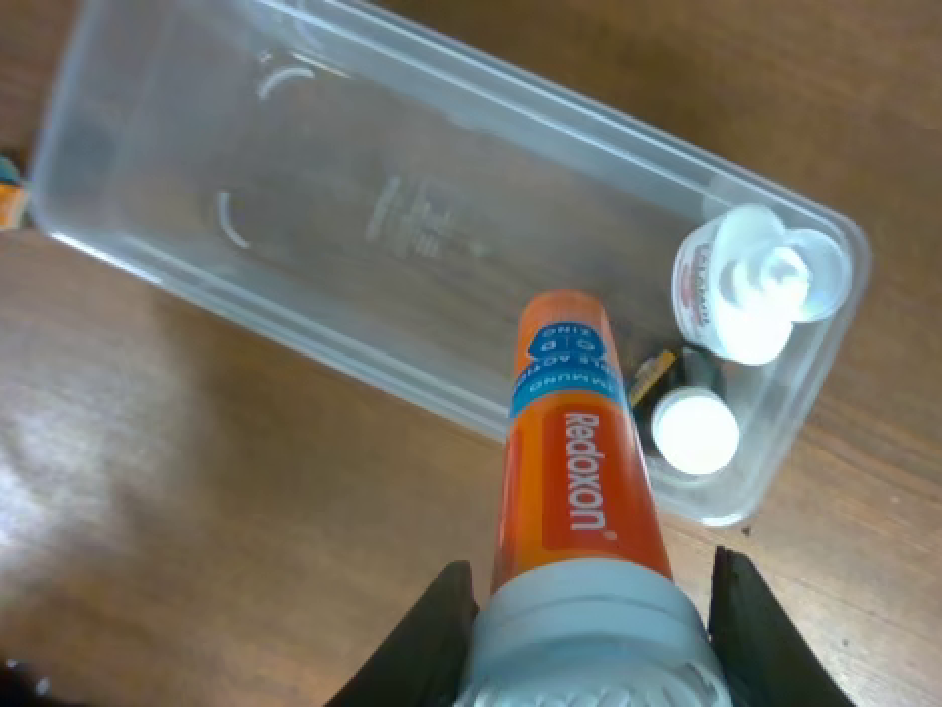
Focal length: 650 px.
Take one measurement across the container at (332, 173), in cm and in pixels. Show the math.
Physical size ≈ 32.5 cm
Edge pixels: (67, 60), (817, 390)
Size in pixels = √((817 - 67)² + (390 - 60)²) = 819 px
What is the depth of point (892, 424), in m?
0.352
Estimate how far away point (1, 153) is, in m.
0.361
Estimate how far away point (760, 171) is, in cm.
34.4
